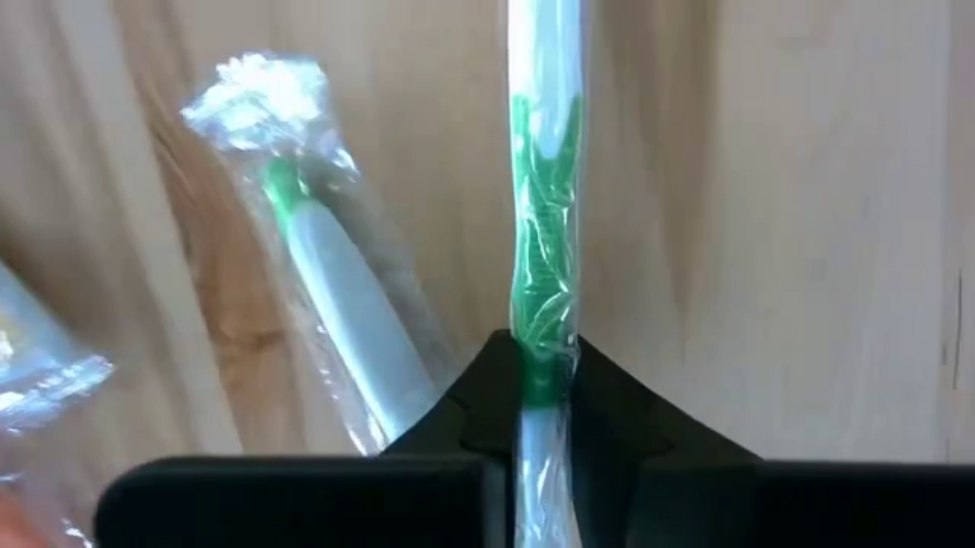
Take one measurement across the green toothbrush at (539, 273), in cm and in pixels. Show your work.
Actual size ≈ 1.3 cm
Opposite edges: (513, 274), (577, 273)
Size in the image = sqrt((577 - 513)^2 + (274 - 273)^2) = 64 px
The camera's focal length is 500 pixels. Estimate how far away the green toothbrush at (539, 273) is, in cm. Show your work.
Distance = focal length * actual size / size in the image = 500 * 1.3 / 64 = 10.2 cm
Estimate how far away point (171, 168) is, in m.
0.096
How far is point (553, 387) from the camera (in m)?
0.092
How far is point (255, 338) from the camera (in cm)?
10.3
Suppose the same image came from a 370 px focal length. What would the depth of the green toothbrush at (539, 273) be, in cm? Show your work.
Distance = focal length * actual size / size in the image = 370 * 1.3 / 64 = 7.5 cm
